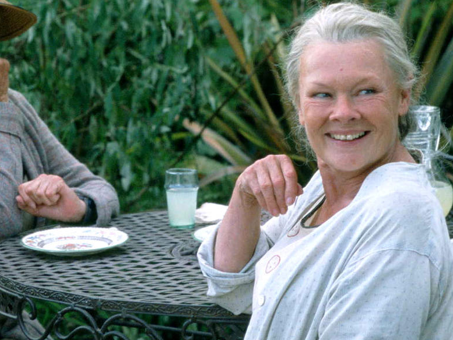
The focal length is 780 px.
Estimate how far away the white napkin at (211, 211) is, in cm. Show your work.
Edges: (195, 212), (225, 212)
Physical size ≈ 9.8 cm
Size in the image = 225 - 195 = 30 px
Distance = focal length * physical size / size in the image = 780 * 9.8 / 30 = 254.8 cm
